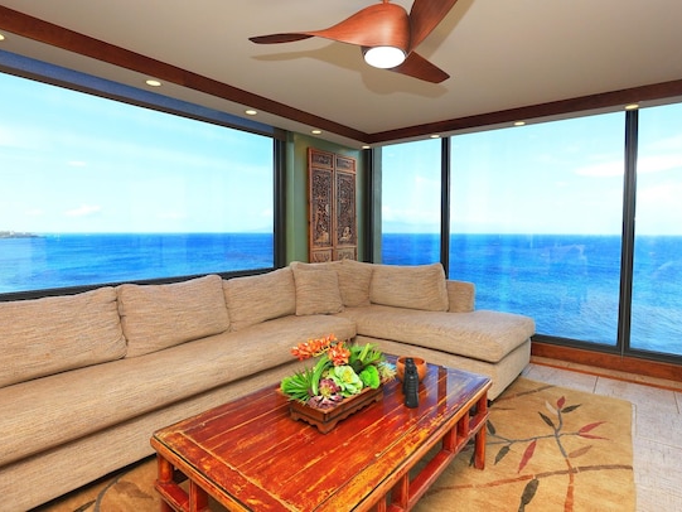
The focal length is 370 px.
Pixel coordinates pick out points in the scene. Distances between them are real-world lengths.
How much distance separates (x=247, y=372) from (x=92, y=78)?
8.25 ft

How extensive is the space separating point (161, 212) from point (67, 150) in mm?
842

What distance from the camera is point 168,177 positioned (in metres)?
3.57

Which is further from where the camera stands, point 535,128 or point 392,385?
point 535,128

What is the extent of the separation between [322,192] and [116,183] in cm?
222

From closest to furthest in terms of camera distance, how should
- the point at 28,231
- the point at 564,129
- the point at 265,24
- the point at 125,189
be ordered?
the point at 265,24 → the point at 28,231 → the point at 125,189 → the point at 564,129

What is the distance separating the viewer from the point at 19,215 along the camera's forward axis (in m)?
2.73

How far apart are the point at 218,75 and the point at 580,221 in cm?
371

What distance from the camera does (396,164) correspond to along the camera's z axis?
17.5ft

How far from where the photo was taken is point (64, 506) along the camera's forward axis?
6.05ft

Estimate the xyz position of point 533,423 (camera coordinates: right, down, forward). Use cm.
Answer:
(131, 113, 248)

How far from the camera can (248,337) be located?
282 cm

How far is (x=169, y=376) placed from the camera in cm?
217

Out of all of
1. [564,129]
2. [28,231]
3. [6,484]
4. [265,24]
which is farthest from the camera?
[564,129]

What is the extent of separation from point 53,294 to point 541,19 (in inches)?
145

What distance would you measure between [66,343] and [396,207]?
13.5 ft

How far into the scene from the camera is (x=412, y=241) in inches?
207

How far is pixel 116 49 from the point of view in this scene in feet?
8.30

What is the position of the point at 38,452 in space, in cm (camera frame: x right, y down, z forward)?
(-134, 87, 174)

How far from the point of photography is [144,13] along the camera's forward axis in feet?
6.95

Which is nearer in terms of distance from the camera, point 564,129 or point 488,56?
point 488,56

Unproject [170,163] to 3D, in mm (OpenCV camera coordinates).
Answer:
(-1585, -868, 3582)

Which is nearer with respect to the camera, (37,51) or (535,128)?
(37,51)
